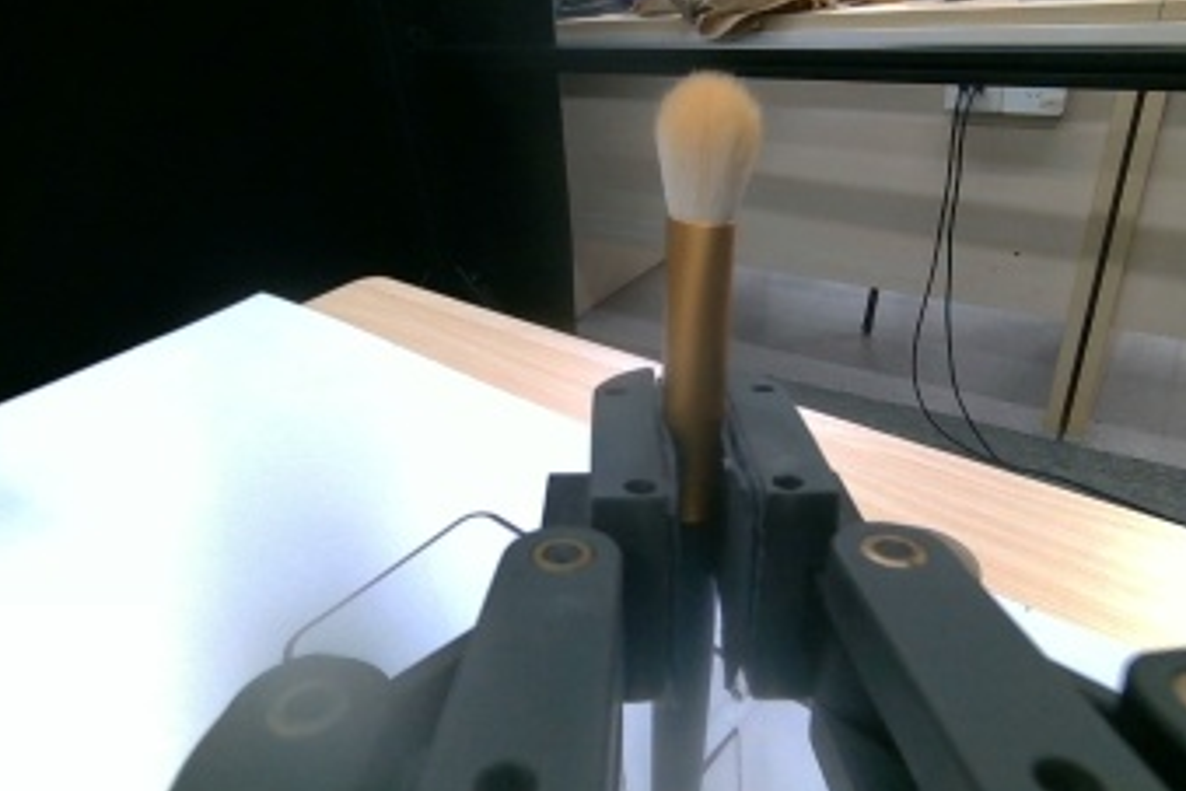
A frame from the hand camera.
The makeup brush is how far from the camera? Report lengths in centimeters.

8.0 cm

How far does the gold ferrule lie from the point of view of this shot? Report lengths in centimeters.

8.4 cm

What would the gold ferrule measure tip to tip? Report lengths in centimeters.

3.5 cm

